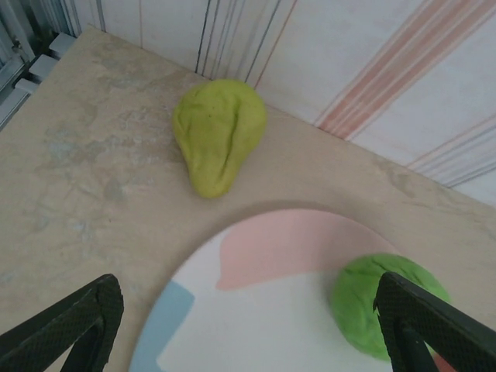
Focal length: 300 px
gripper opening for the lumpy yellow-green fruit at [218, 136] - 62 millimeters
